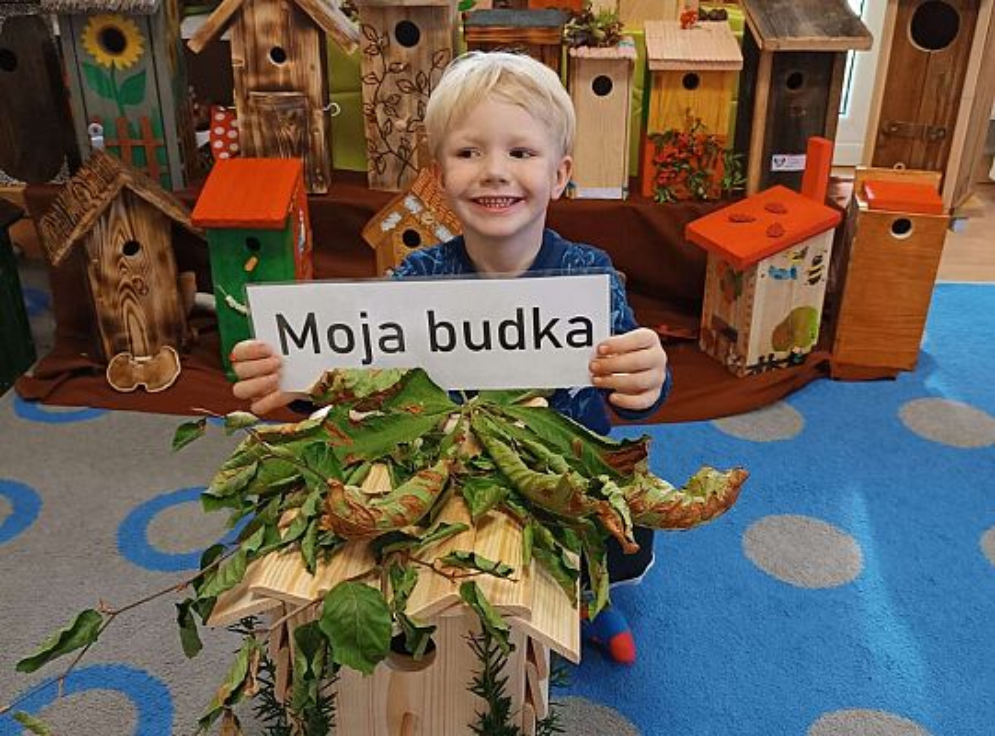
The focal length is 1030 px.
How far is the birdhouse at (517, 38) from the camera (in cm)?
189.0
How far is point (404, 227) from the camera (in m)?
1.872
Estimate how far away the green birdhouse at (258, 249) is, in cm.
184.4
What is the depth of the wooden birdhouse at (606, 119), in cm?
193.4
